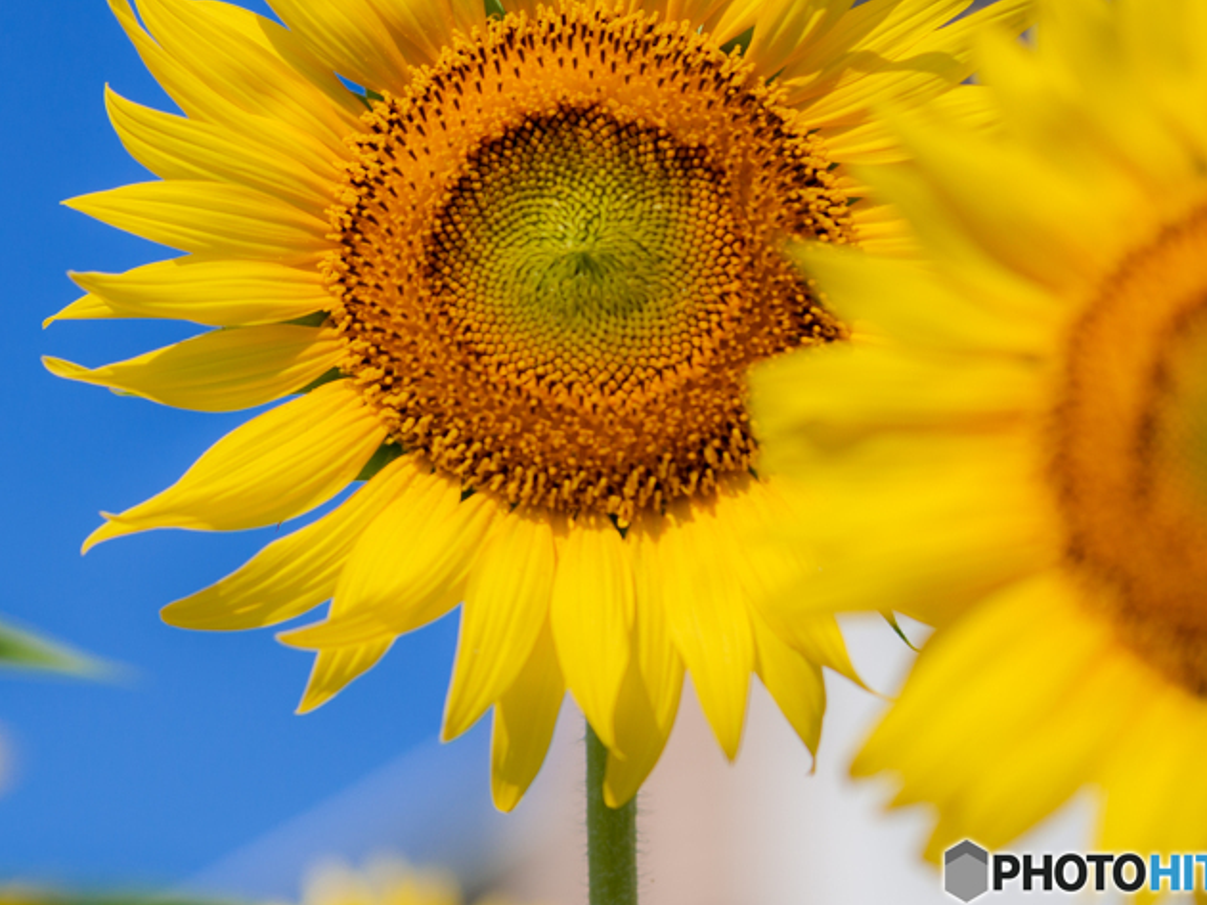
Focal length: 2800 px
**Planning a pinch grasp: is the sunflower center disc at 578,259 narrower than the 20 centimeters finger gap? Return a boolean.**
true

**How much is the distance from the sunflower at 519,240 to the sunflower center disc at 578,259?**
1.4 centimeters

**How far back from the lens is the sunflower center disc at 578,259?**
54.9 centimeters

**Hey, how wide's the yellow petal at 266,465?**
2.0 centimeters

